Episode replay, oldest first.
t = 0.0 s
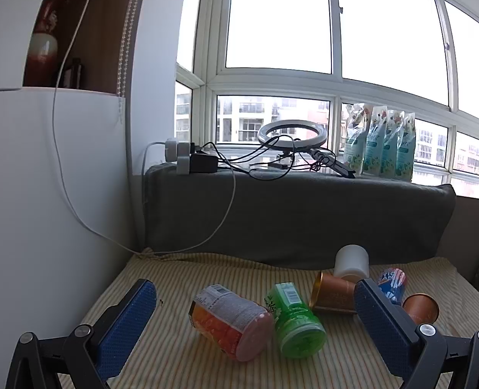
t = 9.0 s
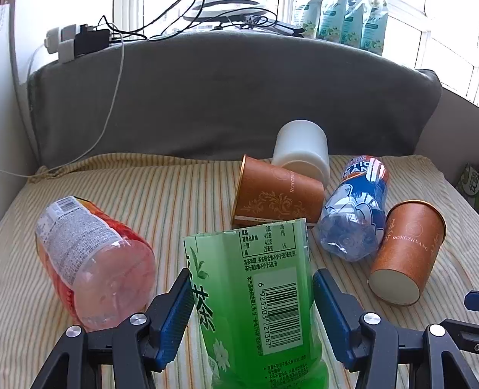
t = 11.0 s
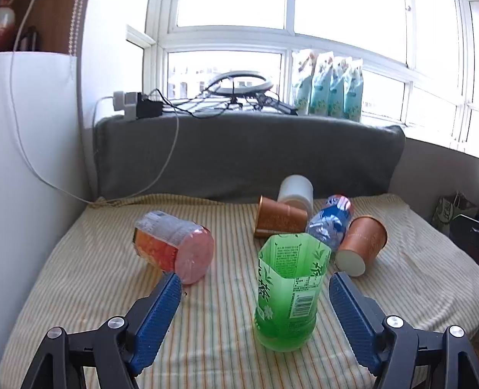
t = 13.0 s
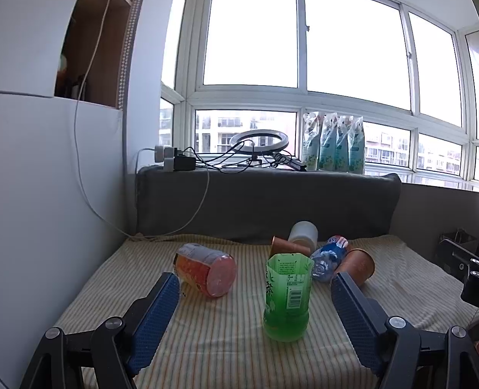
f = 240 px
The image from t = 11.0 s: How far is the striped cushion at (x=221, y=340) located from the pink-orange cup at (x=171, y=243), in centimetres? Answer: 13 centimetres
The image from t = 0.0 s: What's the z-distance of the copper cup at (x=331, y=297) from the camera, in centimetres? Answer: 32 centimetres
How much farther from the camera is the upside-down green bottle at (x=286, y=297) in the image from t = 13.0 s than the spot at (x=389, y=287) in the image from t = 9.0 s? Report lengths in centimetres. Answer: 10 centimetres
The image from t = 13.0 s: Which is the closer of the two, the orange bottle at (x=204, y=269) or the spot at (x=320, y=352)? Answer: The spot at (x=320, y=352)
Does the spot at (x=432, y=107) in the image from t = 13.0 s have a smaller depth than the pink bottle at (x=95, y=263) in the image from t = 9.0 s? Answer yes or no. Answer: No
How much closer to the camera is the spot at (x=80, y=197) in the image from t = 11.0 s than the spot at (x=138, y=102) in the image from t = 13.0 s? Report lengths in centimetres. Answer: 21 centimetres
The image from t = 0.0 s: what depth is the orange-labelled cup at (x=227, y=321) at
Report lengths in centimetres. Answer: 25 centimetres
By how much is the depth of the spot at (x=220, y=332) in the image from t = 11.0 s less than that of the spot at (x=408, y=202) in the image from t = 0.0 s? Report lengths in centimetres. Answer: 25 centimetres
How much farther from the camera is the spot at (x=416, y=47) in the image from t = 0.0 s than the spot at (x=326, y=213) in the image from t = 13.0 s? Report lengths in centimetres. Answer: 31 centimetres
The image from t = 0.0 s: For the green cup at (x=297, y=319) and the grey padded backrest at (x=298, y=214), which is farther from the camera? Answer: The grey padded backrest
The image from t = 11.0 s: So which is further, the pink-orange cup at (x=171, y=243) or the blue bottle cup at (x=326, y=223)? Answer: The blue bottle cup
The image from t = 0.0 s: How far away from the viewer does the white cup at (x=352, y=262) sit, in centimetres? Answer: 38 centimetres
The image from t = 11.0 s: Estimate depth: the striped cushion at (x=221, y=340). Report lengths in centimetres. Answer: 22 centimetres
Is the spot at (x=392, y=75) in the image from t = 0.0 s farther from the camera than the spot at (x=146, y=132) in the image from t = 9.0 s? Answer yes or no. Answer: Yes
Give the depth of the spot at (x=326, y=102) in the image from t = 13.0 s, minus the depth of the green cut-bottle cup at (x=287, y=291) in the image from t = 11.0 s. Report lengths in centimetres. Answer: 116 centimetres
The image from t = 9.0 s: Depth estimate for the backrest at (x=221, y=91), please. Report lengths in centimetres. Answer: 34 centimetres
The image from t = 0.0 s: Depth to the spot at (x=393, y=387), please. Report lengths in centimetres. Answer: 17 centimetres
